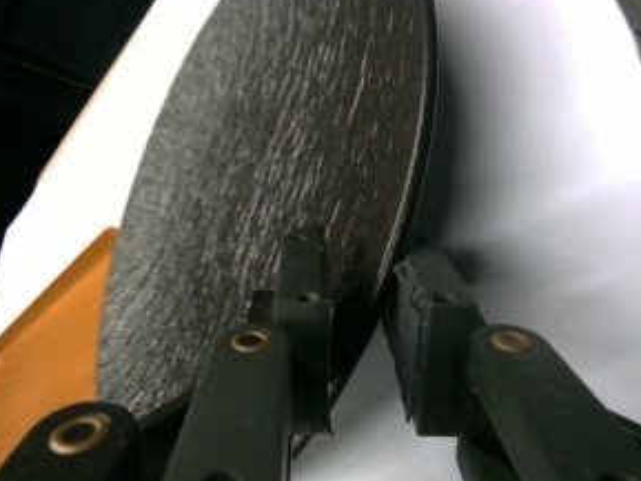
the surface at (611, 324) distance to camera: 3.5 inches
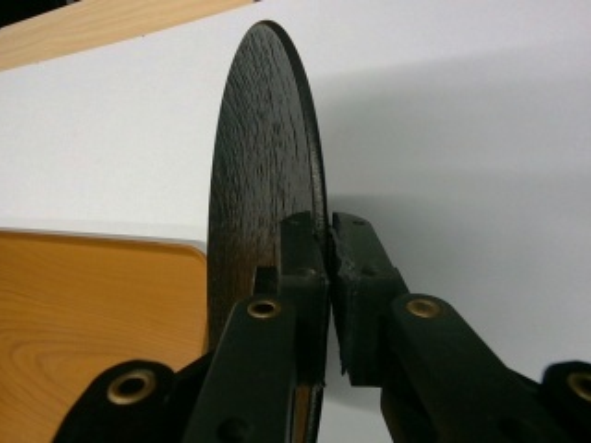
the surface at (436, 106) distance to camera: 10.7 inches
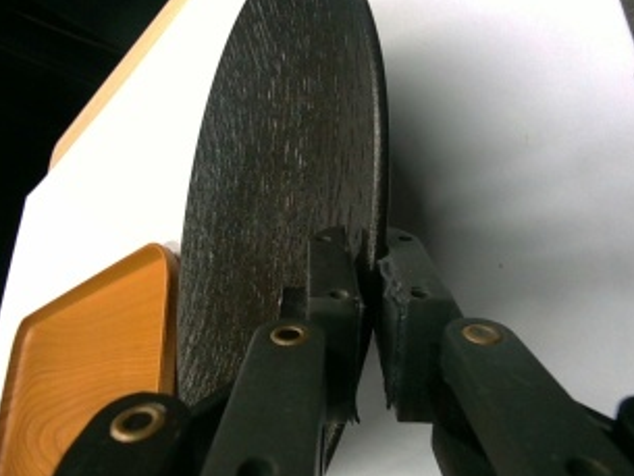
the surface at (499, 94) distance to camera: 6.1 inches
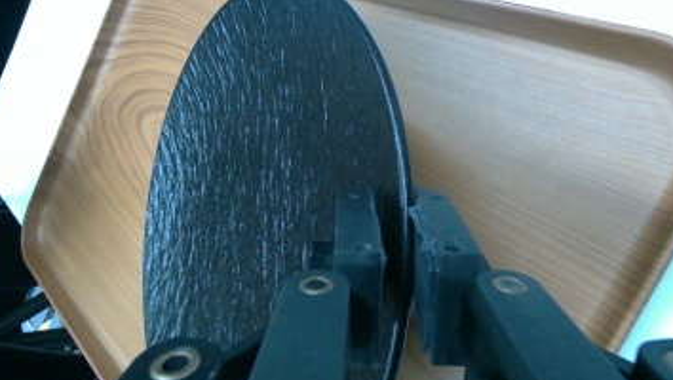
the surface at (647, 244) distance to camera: 5.0 inches
